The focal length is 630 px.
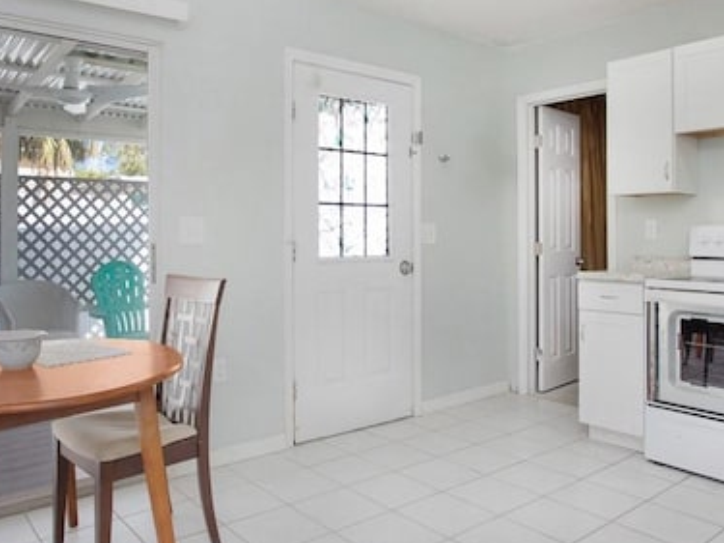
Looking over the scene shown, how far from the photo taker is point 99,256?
281 cm

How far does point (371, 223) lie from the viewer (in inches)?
152

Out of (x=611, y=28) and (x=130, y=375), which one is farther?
(x=611, y=28)

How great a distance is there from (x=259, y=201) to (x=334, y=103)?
80cm

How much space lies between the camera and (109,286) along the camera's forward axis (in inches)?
112

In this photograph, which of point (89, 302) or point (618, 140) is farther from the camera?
point (618, 140)

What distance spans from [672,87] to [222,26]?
2.44 meters

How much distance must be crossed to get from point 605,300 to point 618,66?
53.8 inches

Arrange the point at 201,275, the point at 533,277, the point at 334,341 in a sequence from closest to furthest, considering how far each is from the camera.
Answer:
1. the point at 201,275
2. the point at 334,341
3. the point at 533,277

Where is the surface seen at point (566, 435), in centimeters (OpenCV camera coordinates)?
(117, 94, 373)

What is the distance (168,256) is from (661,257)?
2876 millimetres

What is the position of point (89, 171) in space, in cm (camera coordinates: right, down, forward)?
(-125, -46, 278)

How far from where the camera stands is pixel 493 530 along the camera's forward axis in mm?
2533

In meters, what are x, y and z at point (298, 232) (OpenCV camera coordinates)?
(-0.36, -0.22, 3.48)

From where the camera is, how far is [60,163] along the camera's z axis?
8.82 feet

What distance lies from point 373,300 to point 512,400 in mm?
1363

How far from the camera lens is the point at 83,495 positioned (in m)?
2.78

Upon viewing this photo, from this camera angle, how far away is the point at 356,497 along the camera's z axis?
112 inches

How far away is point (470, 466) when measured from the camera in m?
3.23

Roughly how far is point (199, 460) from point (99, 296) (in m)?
0.99

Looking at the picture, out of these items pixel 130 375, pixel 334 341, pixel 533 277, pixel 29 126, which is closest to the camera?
pixel 130 375

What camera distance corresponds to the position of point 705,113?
11.0ft

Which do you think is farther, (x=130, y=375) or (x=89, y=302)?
(x=89, y=302)
